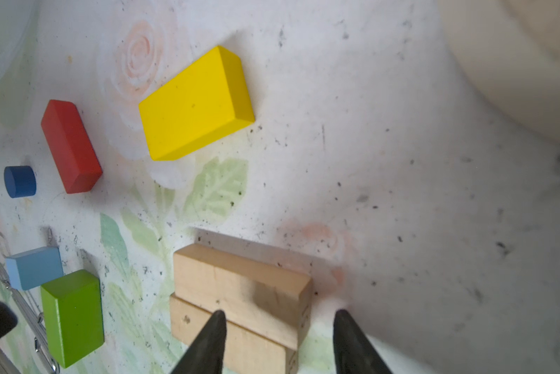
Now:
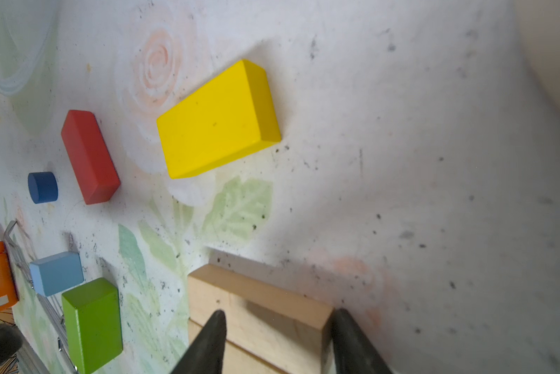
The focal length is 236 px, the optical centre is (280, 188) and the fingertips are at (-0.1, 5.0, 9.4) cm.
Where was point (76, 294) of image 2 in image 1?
[56, 285]
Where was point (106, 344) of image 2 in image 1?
[87, 333]
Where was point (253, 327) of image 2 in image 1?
[236, 298]
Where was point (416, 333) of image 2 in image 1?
[373, 285]
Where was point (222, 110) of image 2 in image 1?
[200, 93]
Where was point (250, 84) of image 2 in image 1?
[225, 68]
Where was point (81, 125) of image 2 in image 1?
[62, 114]
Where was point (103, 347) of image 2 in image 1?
[84, 337]
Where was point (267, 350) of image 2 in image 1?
[249, 318]
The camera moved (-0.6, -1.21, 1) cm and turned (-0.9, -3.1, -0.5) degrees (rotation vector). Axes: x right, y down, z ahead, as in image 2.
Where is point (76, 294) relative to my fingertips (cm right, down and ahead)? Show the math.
In image 1: (56, 285)
Lens distortion: small
Corrected for the turn = (56, 285) rotated by (0.9, 3.1, 0.5) degrees = (80, 274)
Shift in y = 274 - 294 = -20 px
Pixels from centre = 274 - 188 = 86 px
Depth = (focal length * move down - pixels from centre * move ahead) / shift = (236 * (-1.21) - 86 * 1) / (-20) = (-285.56 - 86) / (-20) = -371.56 / (-20) = 18.6 cm
Right of the camera ~ -16.1 cm
Down from the camera ~ 7.8 cm
Offset = (right, down, depth) - fingertips = (-16.1, 7.8, 18.6) - (-0.1, 5.0, 9.4) = (-16.0, 2.8, 9.2) cm
Would the fingertips close on that exact spot? no
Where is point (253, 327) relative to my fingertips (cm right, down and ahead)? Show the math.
In image 1: (236, 298)
Lens distortion: small
Corrected for the turn = (236, 298) rotated by (0.9, 3.1, 0.5) degrees = (248, 292)
Shift in y = 292 - 327 = -35 px
Pixels from centre = 292 - 188 = 104 px
Depth = (focal length * move down - pixels from centre * move ahead) / shift = (236 * (-1.21) - 104 * 1) / (-35) = (-285.56 - 104) / (-35) = -389.56 / (-35) = 11.1 cm
Right of the camera ~ -1.3 cm
Down from the camera ~ 6.1 cm
Offset = (right, down, depth) - fingertips = (-1.3, 6.1, 11.1) - (-0.1, 5.0, 9.4) = (-1.2, 1.1, 1.7) cm
Would the fingertips close on that exact spot? maybe
